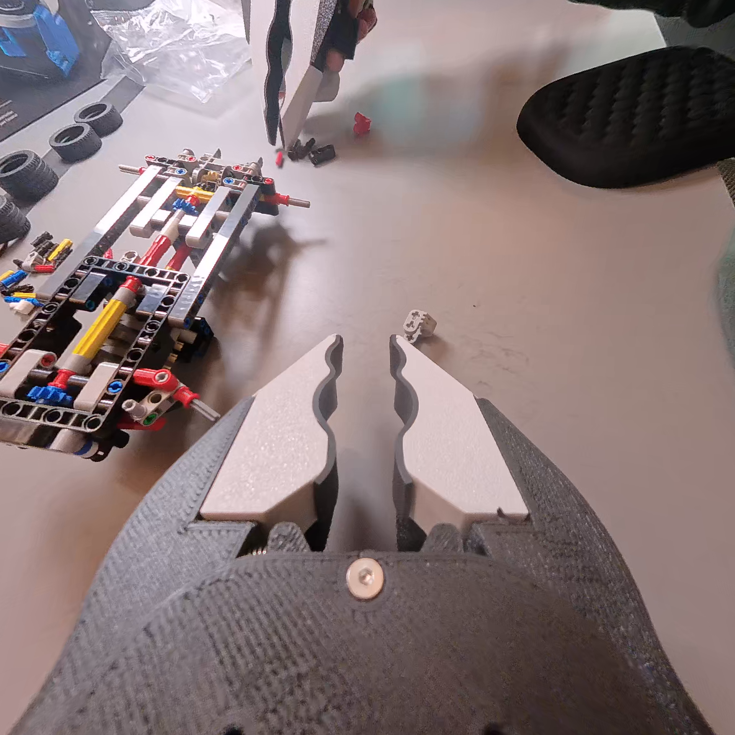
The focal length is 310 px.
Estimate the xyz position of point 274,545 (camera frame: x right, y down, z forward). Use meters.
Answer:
(-0.017, 0.033, 0.058)

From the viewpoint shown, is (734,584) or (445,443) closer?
(445,443)

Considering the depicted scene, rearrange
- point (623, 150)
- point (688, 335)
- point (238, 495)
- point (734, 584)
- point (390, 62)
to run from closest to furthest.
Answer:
1. point (238, 495)
2. point (734, 584)
3. point (688, 335)
4. point (623, 150)
5. point (390, 62)

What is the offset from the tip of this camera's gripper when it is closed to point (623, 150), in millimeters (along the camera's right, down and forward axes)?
(176, -135, 59)

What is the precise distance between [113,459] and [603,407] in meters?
0.263

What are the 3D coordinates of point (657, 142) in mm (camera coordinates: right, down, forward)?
(198, -154, 211)

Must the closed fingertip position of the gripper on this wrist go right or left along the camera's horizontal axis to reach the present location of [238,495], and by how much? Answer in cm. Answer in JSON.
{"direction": "left", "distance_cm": 2.8}

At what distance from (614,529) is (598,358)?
0.279ft

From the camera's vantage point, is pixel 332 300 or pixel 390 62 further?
pixel 390 62

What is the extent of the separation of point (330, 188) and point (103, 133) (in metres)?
0.284

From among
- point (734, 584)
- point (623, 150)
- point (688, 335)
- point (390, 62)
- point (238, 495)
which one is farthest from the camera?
point (390, 62)

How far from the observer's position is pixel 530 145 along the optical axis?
0.818ft

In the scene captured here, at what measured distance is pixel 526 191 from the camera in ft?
0.757

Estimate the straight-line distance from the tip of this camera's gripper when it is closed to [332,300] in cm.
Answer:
6.4

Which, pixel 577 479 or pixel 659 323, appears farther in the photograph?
pixel 659 323

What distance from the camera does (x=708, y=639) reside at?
0.115 meters

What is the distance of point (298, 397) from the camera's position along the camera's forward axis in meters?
0.095

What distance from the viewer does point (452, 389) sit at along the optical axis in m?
0.099

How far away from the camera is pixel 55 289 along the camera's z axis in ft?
0.495

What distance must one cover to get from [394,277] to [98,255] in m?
0.171

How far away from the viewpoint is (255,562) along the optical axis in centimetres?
5.2

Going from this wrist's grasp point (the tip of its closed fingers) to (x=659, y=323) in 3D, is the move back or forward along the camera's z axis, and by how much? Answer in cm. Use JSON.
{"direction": "forward", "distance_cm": 2.1}

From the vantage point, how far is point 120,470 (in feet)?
0.549

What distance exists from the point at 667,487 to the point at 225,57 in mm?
552

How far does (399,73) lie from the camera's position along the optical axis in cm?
33.0

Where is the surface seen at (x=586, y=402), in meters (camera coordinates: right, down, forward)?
(0.113, 0.018, 0.159)

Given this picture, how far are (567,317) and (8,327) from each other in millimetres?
379
